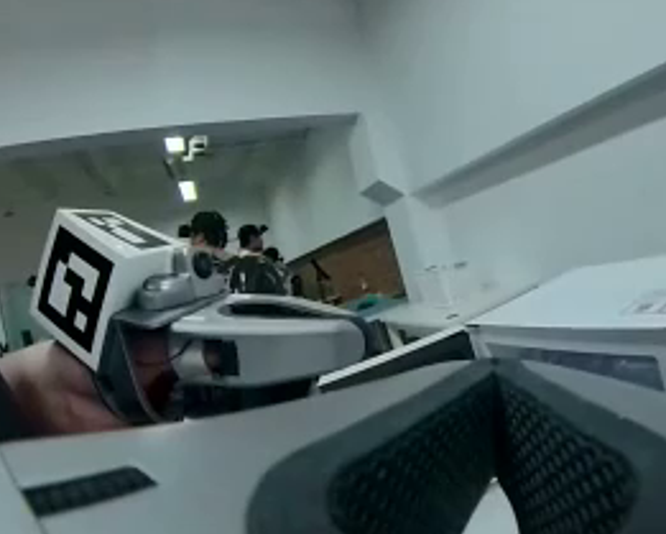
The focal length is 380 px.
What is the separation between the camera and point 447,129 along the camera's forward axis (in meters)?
2.064

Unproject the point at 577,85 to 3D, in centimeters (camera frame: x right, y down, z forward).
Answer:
(90.4, -69.2, 116.2)

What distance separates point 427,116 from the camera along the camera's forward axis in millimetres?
2223

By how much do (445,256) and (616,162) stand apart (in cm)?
154.5

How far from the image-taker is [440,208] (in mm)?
2583

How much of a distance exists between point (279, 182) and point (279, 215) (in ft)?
1.447

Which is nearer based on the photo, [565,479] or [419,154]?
[565,479]

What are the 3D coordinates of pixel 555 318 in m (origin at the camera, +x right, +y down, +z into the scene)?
(0.253, 0.072, 0.412)

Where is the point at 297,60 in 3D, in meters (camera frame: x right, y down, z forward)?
(-0.345, -1.468, 2.705)

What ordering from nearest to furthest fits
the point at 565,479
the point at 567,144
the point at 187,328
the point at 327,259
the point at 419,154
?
the point at 565,479 → the point at 187,328 → the point at 567,144 → the point at 419,154 → the point at 327,259

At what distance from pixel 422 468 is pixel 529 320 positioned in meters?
0.431

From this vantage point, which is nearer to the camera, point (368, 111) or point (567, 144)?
point (567, 144)

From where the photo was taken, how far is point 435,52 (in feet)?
6.450

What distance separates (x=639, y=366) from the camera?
0.960 ft

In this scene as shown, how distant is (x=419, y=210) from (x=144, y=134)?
1.953 m

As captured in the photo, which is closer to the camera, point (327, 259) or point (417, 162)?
point (417, 162)

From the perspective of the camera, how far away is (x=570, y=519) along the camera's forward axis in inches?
2.73

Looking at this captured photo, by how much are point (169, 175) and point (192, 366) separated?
227.98 inches

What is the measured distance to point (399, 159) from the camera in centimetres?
272.0

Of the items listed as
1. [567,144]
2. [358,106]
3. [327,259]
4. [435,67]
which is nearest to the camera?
[567,144]

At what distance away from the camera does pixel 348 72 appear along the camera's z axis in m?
2.792

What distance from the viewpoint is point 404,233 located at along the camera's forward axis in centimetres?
281.2

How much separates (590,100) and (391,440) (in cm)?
156.0
